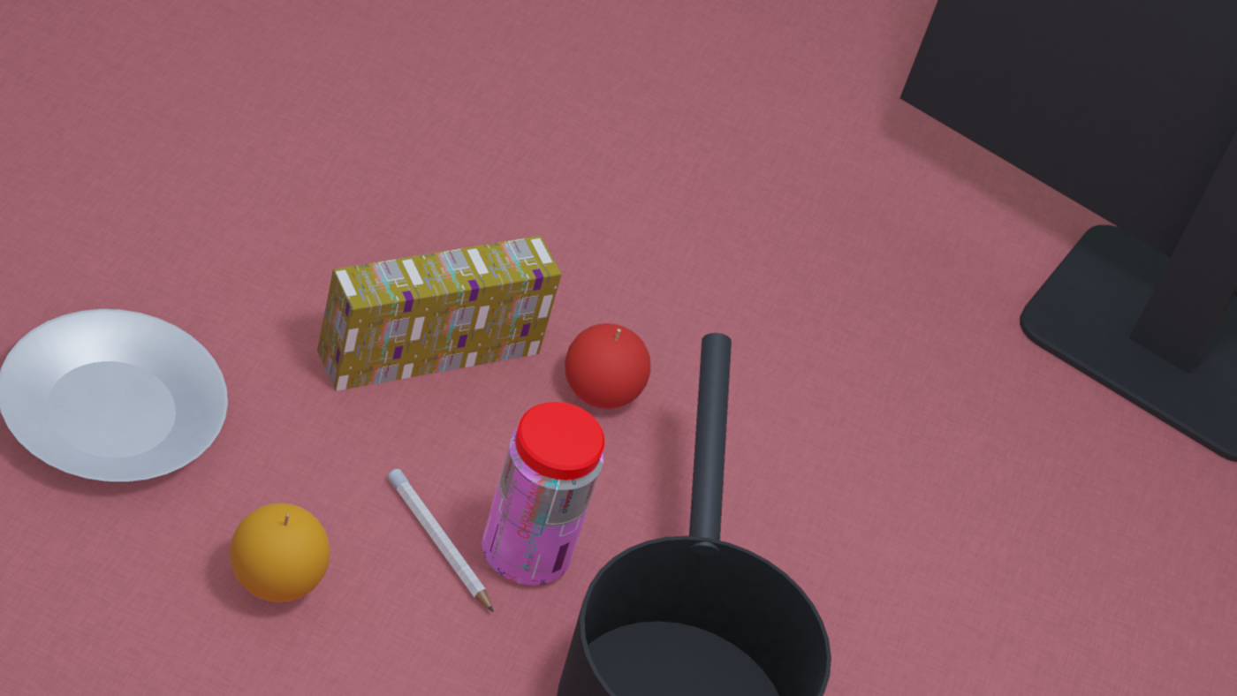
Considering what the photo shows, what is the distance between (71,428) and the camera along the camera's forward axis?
189.9cm

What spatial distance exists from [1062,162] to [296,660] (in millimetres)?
754

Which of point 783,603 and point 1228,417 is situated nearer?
point 783,603

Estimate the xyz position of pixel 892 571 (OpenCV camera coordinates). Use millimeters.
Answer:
(201, 163, 1977)

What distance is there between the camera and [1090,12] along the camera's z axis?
6.758 feet

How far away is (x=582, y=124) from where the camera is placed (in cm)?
222.9

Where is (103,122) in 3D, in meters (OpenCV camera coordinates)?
(-0.402, -0.177, 2.114)

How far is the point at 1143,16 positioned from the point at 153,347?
77.7cm

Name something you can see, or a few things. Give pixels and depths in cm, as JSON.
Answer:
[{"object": "plate", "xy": [112, 395], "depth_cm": 192.7}, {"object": "jar", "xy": [543, 493], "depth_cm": 181.7}]

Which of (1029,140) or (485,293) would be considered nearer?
(485,293)

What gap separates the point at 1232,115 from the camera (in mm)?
2041

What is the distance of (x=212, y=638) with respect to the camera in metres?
1.811

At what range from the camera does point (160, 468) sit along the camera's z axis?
6.148 ft

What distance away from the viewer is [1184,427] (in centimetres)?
212.9

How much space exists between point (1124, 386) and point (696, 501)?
0.458 m

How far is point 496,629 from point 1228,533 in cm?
59.3

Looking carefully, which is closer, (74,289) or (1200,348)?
(74,289)

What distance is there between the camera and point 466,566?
6.180 ft
